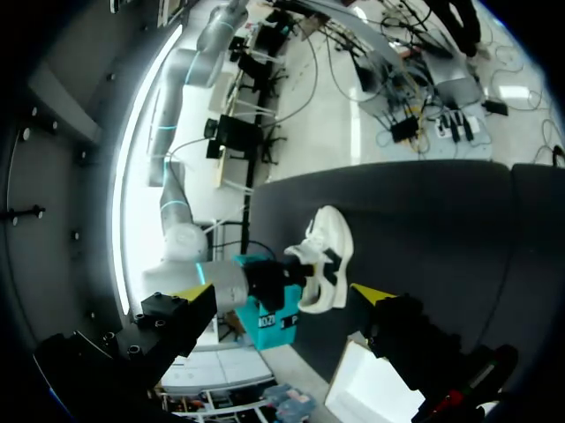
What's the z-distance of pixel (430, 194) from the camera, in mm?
279 mm

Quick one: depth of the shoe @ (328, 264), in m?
0.454 m

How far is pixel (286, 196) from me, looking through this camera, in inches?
30.7 in

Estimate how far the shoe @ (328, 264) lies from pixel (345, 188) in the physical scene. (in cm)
21.1 cm

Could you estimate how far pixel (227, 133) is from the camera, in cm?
211.9 cm

